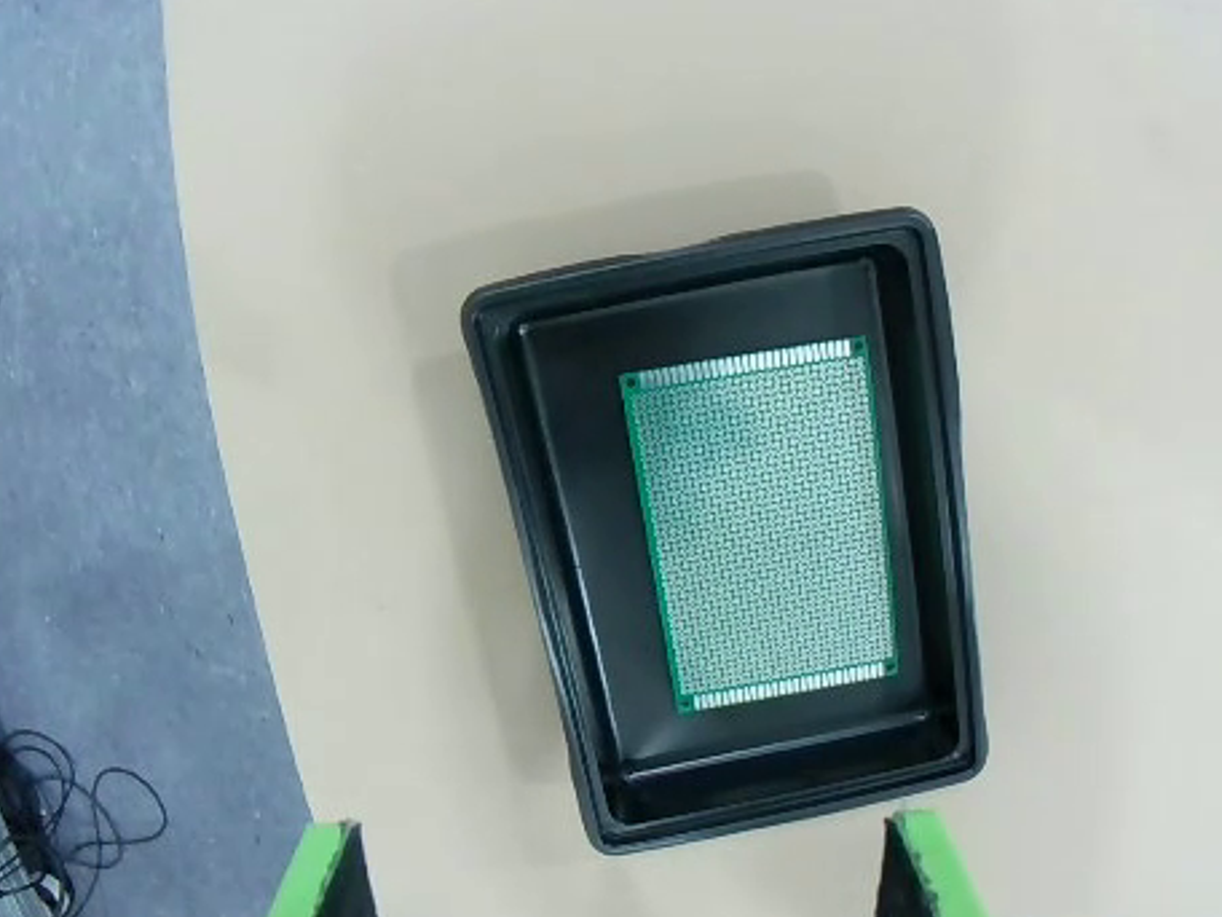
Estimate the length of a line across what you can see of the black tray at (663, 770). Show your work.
Physical span ≈ 13.3 cm
Edge pixels: (528, 571), (960, 490)
Span in the image = sqrt((960 - 528)^2 + (571 - 490)^2) = 440 px
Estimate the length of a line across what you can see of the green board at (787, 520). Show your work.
Physical span ≈ 7.8 cm
Edge pixels: (651, 544), (883, 504)
Span in the image = sqrt((883 - 651)^2 + (544 - 504)^2) = 235 px
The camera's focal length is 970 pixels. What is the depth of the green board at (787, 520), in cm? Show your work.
Depth = focal length * physical span / span in the image = 970 * 7.8 / 235 = 32.2 cm
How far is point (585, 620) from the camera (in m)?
0.32
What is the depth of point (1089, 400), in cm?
30.3
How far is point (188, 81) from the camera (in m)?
0.26
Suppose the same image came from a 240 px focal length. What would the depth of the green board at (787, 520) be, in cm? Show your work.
Depth = focal length * physical span / span in the image = 240 * 7.8 / 235 = 8.0 cm
